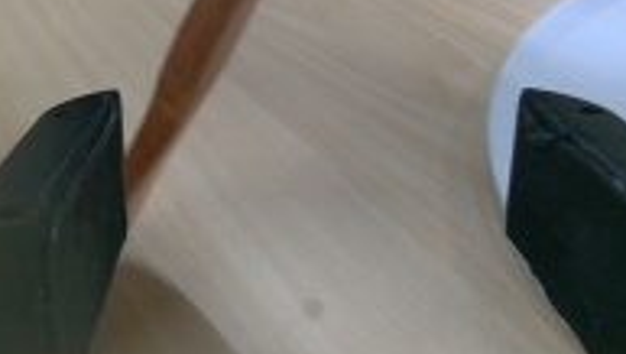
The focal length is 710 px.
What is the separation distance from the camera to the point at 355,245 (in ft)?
0.714

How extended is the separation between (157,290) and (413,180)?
88 millimetres

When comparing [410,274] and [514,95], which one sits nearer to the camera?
[410,274]

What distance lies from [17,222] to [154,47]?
262 millimetres

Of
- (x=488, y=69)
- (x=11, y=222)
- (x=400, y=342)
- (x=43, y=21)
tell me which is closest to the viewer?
(x=11, y=222)

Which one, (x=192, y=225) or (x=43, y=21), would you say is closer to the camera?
(x=192, y=225)

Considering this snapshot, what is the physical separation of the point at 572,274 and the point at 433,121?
16.1 centimetres

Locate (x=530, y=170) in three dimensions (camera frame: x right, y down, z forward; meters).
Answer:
(0.029, -0.001, 0.097)

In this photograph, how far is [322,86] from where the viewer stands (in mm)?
273

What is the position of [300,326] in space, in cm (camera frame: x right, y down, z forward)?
(-0.4, 4.1, 20.2)

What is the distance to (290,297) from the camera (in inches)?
8.24

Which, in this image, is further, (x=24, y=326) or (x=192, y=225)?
(x=192, y=225)

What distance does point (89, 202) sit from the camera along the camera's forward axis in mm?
81

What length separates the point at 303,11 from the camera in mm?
311

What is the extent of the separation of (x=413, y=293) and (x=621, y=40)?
0.118 m

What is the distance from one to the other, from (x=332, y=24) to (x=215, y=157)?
0.086 metres

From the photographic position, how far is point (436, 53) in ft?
0.896

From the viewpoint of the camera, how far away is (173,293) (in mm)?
217

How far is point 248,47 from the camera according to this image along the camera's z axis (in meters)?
0.301

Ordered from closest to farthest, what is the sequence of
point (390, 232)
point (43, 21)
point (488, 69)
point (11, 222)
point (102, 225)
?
point (11, 222) → point (102, 225) → point (390, 232) → point (488, 69) → point (43, 21)

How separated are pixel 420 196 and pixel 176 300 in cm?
8.2

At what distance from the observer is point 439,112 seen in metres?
0.251

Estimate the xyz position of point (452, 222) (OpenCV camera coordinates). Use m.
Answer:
(0.041, 0.013, 0.217)
